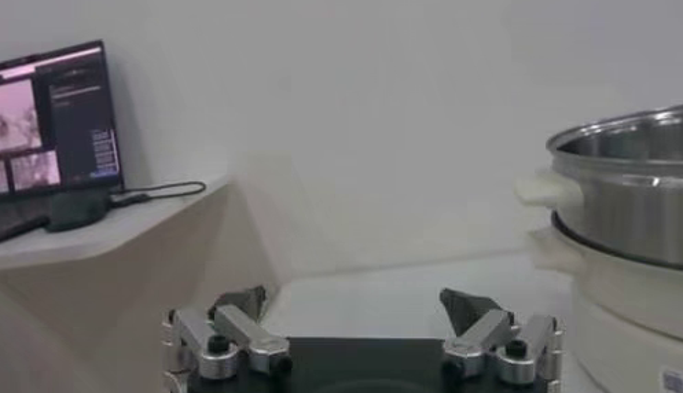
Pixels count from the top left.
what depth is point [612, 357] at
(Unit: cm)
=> About 34.8 centimetres
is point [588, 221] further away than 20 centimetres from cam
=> Yep
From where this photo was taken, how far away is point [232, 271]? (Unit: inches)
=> About 31.8 inches
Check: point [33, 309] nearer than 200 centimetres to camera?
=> Yep
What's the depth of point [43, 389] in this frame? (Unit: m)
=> About 0.929 metres
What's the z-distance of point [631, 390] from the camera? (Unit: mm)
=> About 337 millimetres
